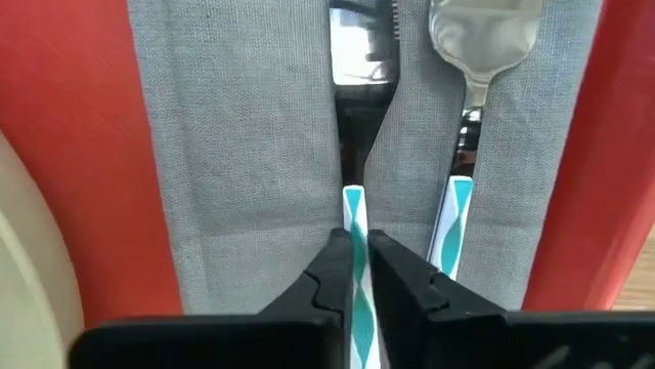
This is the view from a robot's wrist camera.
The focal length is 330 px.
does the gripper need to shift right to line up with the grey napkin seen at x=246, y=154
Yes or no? no
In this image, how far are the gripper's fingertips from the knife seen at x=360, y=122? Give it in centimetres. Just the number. 3.8
